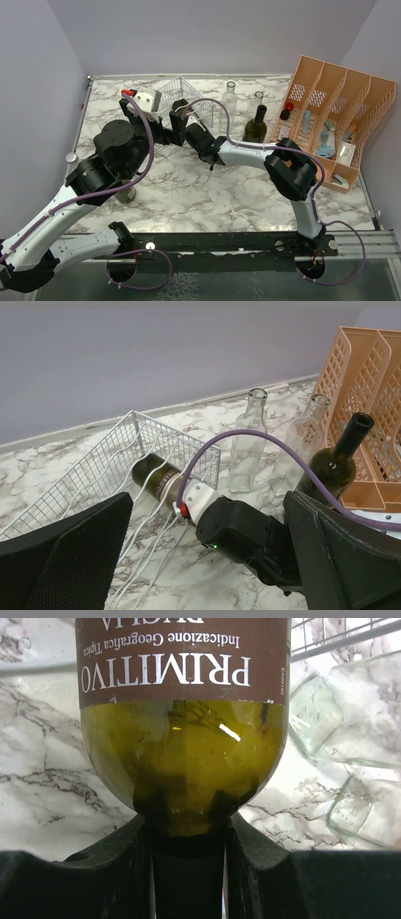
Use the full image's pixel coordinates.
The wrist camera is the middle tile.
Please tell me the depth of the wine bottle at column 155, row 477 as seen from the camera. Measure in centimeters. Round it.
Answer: 51 centimeters
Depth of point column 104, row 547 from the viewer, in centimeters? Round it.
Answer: 12 centimeters
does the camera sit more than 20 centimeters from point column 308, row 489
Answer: Yep
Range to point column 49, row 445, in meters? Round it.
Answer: 0.69 meters
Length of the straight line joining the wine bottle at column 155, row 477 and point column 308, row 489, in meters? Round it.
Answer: 0.27 meters
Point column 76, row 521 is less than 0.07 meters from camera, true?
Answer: Nope
